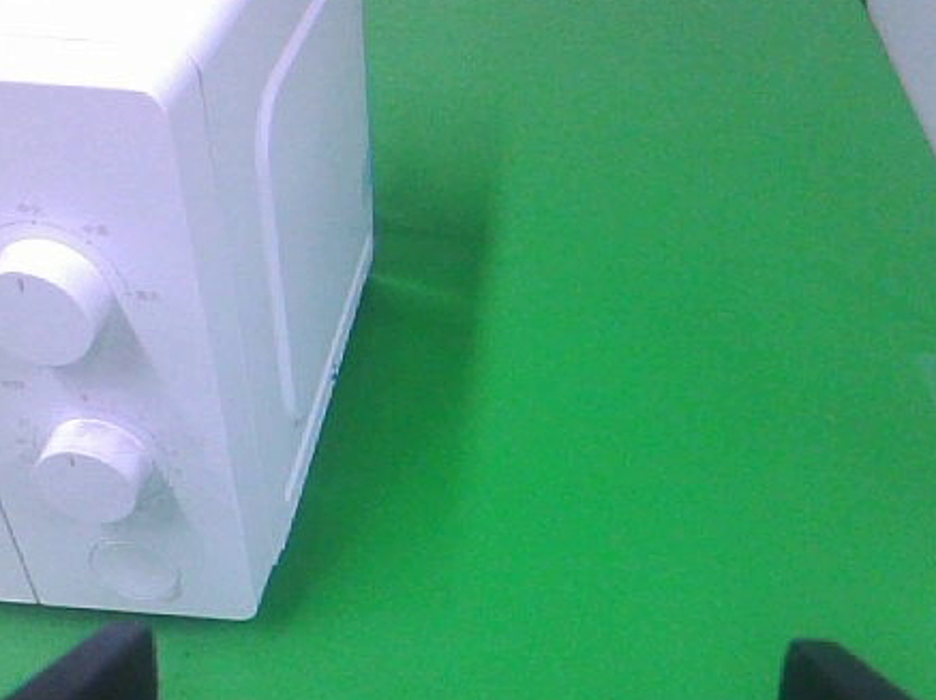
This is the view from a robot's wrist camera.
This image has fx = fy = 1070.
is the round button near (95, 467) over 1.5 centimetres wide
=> Yes.
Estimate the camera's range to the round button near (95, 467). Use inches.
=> 14.2
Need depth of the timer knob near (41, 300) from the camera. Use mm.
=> 316
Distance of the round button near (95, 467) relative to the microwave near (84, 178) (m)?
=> 0.102
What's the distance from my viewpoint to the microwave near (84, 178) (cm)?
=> 30.5
